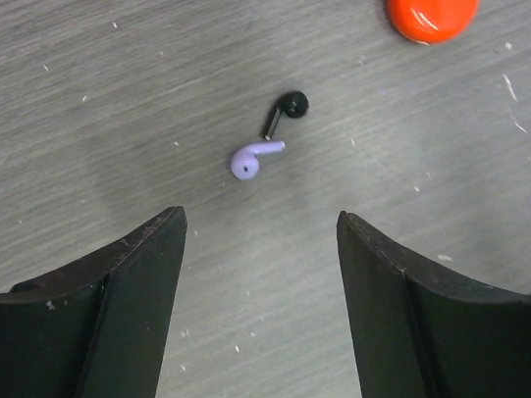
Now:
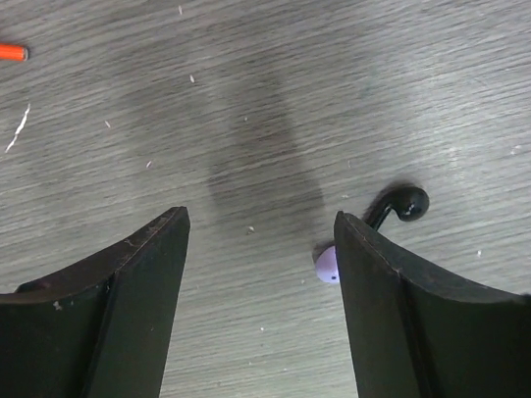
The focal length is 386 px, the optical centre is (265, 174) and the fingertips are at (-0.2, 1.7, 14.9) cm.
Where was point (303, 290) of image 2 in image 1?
[224, 192]
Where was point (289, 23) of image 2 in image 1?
out of view
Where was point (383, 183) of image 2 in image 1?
[273, 94]
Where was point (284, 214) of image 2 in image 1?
[201, 128]
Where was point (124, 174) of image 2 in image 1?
[63, 109]
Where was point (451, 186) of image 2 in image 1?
[323, 91]
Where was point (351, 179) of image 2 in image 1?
[249, 93]
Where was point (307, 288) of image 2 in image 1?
[228, 190]
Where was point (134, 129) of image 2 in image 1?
[70, 70]
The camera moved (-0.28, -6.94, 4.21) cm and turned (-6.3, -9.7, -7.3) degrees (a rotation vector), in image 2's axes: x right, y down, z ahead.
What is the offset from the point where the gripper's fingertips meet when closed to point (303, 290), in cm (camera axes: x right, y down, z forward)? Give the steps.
In image 1: (224, 192)
Lens distortion: small
With the camera's turn undone = (224, 192) rotated by (6.3, 9.7, 7.3) degrees = (290, 148)
Shift in y = 148 - 290 = -142 px
Pixels from centre = 148 - 174 = -26 px
Depth = (focal length × move down - pixels from centre × move ahead) / shift = (386 × (-6.94) - (-26) × 4.21) / (-142) = (-2678.84 - (-109.46)) / (-142) = -2569.38 / (-142) = 18.1 cm
Right of the camera = (x - centre x) × depth / focal length = (303 - 265) × 18.1 / 386 = 1.8 cm
Down from the camera = (y - centre y) × depth / focal length = (290 - 174) × 18.1 / 386 = 5.4 cm
Offset = (right, down, depth) - fingertips = (1.8, 5.4, 18.1) - (-0.2, 1.7, 14.9) = (2.0, 3.7, 3.2) cm
Between the fingers? no
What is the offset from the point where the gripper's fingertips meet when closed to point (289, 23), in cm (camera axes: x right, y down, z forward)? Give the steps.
In image 1: out of view, so can't triangulate
Depth by eye ≈ 15.2 cm
Right of the camera = (x - centre x) × depth / focal length = (289 - 265) × 15.2 / 386 = 0.9 cm
Down from the camera = (y - centre y) × depth / focal length = (23 - 174) × 15.2 / 386 = -5.9 cm
Offset = (right, down, depth) - fingertips = (0.9, -5.9, 15.2) - (-0.2, 1.7, 14.9) = (1.1, -7.6, 0.3) cm
Between the fingers? no
